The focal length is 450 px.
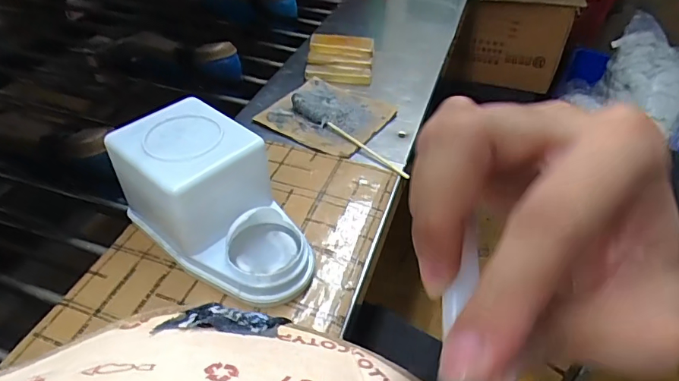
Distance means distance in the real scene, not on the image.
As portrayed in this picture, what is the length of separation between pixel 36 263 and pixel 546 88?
1486 mm

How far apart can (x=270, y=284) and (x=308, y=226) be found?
3.86 inches

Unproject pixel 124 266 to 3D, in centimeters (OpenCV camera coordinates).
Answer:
(-19.7, 6.9, 41.2)

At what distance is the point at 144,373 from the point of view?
0.445 feet

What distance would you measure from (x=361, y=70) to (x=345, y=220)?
0.302 metres

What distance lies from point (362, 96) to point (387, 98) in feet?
0.131

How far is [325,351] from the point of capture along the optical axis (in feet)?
0.540

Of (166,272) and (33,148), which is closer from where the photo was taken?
(166,272)

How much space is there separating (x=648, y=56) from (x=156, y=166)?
5.785ft

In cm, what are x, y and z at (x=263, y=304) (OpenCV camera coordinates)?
(-6.4, 9.6, 37.7)

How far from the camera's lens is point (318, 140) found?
564 millimetres

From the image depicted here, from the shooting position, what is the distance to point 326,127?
57.7 cm

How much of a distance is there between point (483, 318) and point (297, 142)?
471 millimetres

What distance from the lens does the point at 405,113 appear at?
0.625 meters

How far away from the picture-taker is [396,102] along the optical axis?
0.651 meters

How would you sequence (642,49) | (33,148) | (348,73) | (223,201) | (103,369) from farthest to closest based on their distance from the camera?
(642,49) → (348,73) → (33,148) → (223,201) → (103,369)

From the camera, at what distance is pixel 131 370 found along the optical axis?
13.7 centimetres

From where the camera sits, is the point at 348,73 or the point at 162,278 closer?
the point at 162,278

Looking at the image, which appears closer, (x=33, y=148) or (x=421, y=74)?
(x=33, y=148)

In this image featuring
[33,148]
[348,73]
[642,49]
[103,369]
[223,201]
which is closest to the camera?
[103,369]

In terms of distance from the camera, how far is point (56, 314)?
37.5cm

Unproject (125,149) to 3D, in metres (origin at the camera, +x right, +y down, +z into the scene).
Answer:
(-0.175, -0.033, 0.369)

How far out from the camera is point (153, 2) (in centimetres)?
94.8
